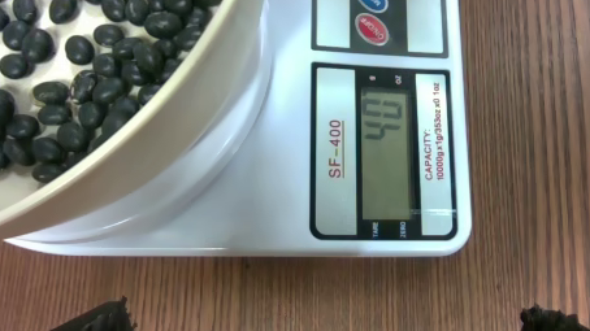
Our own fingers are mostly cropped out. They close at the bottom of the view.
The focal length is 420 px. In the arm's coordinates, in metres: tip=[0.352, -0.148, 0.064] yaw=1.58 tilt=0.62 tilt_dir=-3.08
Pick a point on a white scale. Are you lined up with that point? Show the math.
White scale: pixel (324, 173)
Going straight down, the gripper lands at: (341, 292)
Error right in the image ≈ -0.007 m
Error up in the image ≈ 0.045 m
Image right, in the arm's axes = (cos(yaw), sin(yaw)) = (cos(1.58), sin(1.58)) = (-0.009, 1.000)
Image up, in the arm's axes = (-sin(yaw), cos(yaw)) = (-1.000, -0.009)
Move = error right × image right + error up × image up = -0.007 × (-0.009, 1.000) + 0.045 × (-1.000, -0.009) = (-0.045, -0.007) m
Target = tip + move = (0.352, -0.148) + (-0.045, -0.007) = (0.307, -0.155) m
Length of the move = √((-0.045)² + (-0.007)²) = 0.046 m
Lined up (within 0.02 m)? 0.046 ≥ 0.02, so no
